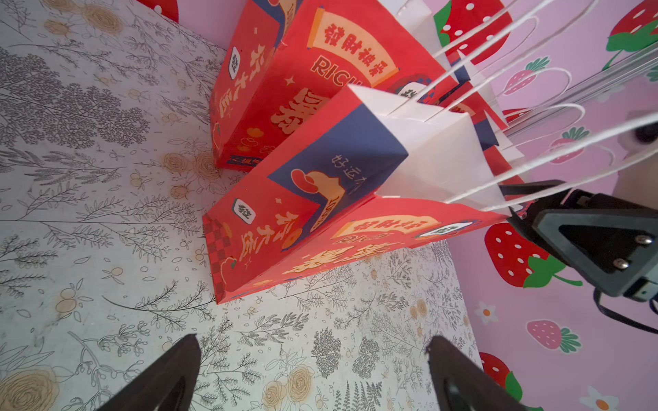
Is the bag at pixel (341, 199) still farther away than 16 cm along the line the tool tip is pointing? No
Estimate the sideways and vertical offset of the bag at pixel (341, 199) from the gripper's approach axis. Right 1.3 cm / up 2.6 cm
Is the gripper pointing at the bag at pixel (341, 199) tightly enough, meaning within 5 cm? Yes
